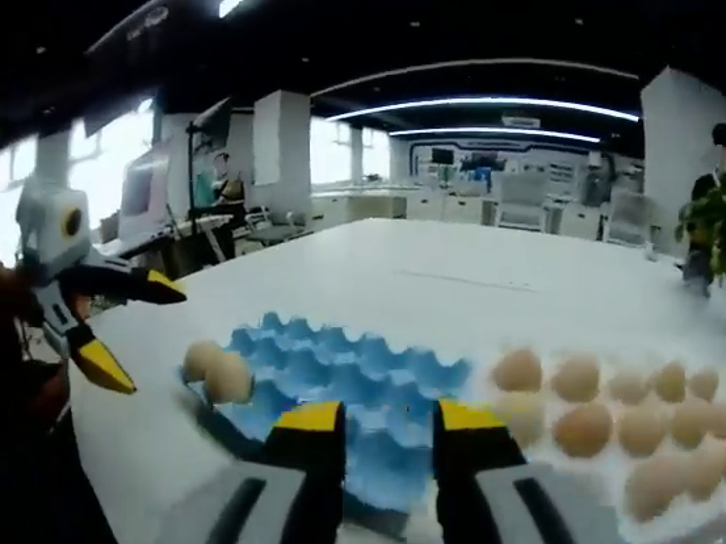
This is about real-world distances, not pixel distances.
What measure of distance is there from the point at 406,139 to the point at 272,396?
671.9 centimetres

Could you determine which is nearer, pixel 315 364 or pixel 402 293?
pixel 315 364

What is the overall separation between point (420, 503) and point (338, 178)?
20.190 feet

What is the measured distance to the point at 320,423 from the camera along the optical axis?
0.088 meters

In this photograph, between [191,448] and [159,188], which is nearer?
[191,448]

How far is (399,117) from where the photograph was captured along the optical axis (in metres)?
5.707

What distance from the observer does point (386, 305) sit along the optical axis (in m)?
0.401

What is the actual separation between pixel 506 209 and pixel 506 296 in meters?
2.232

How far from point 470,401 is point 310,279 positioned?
40.8 centimetres

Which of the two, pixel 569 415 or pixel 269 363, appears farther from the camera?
pixel 269 363

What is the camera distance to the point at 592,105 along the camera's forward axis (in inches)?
110.28

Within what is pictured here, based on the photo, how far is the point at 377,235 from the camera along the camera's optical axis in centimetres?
86.5

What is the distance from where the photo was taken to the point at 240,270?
2.003 ft

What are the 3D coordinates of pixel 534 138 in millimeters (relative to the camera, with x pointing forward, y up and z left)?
(4973, 3172, -3940)

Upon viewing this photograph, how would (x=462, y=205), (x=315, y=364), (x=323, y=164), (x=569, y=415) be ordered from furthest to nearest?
(x=323, y=164) → (x=462, y=205) → (x=315, y=364) → (x=569, y=415)

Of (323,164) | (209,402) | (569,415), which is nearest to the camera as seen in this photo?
(569,415)

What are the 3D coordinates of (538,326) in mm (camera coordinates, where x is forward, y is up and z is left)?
(300, -72, -227)

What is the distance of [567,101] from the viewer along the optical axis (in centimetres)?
303.6

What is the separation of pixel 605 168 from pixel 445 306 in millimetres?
7151

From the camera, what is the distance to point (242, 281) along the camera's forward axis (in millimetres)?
533

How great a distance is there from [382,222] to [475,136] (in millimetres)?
5964

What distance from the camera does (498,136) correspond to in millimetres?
5349

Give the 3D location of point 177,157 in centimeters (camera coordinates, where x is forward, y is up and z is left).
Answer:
(354.0, 188.7, 313.4)
